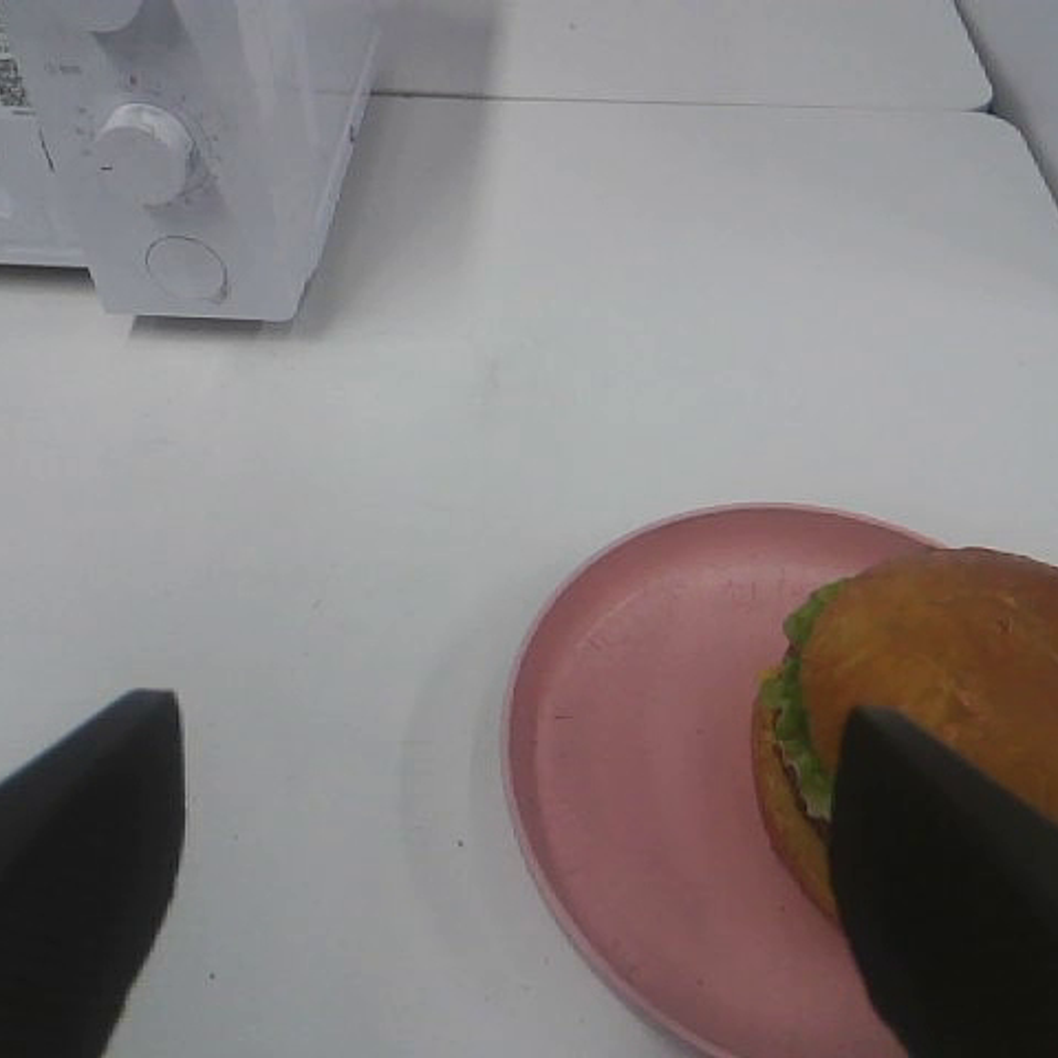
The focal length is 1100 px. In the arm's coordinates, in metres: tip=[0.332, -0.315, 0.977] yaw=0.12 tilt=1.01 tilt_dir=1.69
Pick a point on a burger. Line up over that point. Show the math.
Burger: at (984, 686)
Where the gripper would land: below the picture
Error right in the picture ≈ 0.124 m
Error up in the picture ≈ 0.086 m
Picture right, in the arm's axes = (cos(yaw), sin(yaw)) = (cos(0.12), sin(0.12)) = (0.993, 0.120)
Picture up, in the arm's axes = (-sin(yaw), cos(yaw)) = (-0.120, 0.993)
Move = error right × picture right + error up × picture up = 0.124 × (0.993, 0.120) + 0.086 × (-0.120, 0.993) = (0.113, 0.100) m
Goal = tip + move = (0.332, -0.315) + (0.113, 0.100) = (0.445, -0.215) m
Distance to move = √(0.113² + 0.100²) = 0.151 m
Lined up before the move (within 0.02 m)? 0.151 ≥ 0.02, so no
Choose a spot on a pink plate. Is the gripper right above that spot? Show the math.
Pink plate: at (642, 752)
Where the gripper would land: below the picture
Error right in the picture ≈ 0.047 m
Error up in the picture ≈ 0.109 m
Picture right, in the arm's axes = (cos(yaw), sin(yaw)) = (cos(0.12), sin(0.12)) = (0.993, 0.120)
Picture up, in the arm's axes = (-sin(yaw), cos(yaw)) = (-0.120, 0.993)
Move = error right × picture right + error up × picture up = 0.047 × (0.993, 0.120) + 0.109 × (-0.120, 0.993) = (0.034, 0.114) m
Goal = tip + move = (0.332, -0.315) + (0.034, 0.114) = (0.366, -0.201) m
Distance to move = √(0.034² + 0.114²) = 0.119 m
Lined up (within 0.02 m)? 0.119 ≥ 0.02, so no
